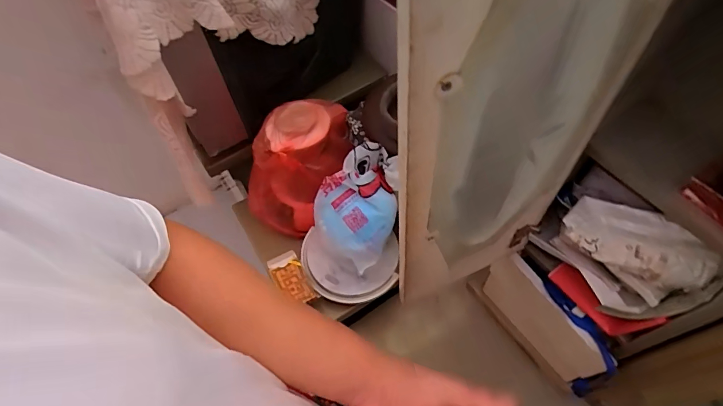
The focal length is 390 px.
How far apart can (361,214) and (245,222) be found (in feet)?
1.06

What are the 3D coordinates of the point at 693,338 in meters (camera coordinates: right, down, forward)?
(0.369, 0.151, 0.434)

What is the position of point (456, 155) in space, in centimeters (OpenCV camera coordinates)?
(8.0, -4.0, 32.8)

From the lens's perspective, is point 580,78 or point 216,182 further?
point 216,182

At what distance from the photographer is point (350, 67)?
3.090 ft

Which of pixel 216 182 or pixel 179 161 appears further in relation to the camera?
pixel 216 182

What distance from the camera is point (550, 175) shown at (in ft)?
1.43

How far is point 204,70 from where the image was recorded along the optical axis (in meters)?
0.65

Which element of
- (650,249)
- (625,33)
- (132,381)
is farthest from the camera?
(650,249)

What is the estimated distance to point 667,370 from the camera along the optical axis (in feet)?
1.62

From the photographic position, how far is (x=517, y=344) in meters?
0.79

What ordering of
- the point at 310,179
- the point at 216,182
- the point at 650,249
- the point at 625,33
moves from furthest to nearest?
the point at 216,182 > the point at 310,179 > the point at 650,249 > the point at 625,33

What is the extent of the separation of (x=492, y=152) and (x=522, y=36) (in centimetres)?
11.2

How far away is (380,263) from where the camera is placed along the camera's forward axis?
70.9 cm

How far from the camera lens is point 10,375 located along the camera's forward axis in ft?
0.48

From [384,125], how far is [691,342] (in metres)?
0.47

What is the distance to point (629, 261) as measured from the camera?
0.48 meters

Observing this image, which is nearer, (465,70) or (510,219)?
(465,70)

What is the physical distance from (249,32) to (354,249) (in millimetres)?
392

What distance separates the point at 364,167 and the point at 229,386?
42.2 cm

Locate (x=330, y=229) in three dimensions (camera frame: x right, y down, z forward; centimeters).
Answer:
(-5.0, 4.2, 63.3)

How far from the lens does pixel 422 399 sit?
1.077 feet

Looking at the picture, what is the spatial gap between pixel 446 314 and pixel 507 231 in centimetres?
41.0
